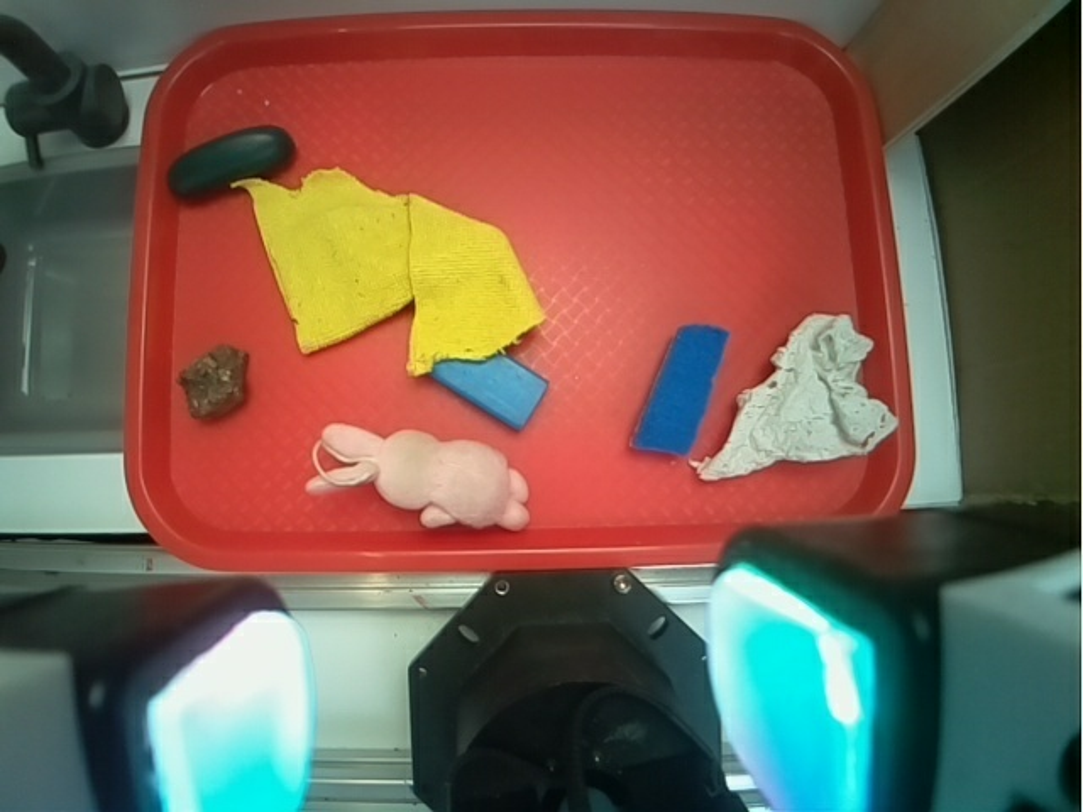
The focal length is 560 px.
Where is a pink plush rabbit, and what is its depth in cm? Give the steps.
Location: (432, 476)
Edge pixels: (415, 512), (429, 433)
Apparent size = sqrt((429 - 415)**2 + (512 - 433)**2) = 80 px
Actual size ~ 3.6 cm
Distance from the camera = focal length * actual size / apparent size = 560 * 3.6 / 80 = 25.2 cm
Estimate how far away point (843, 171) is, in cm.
29.8
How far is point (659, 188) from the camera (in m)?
0.296
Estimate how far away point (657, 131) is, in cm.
29.9
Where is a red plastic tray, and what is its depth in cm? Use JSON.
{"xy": [506, 70], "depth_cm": 30.0}
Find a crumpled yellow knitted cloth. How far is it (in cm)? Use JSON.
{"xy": [381, 271], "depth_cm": 26.9}
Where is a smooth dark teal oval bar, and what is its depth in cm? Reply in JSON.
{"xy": [230, 161], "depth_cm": 27.6}
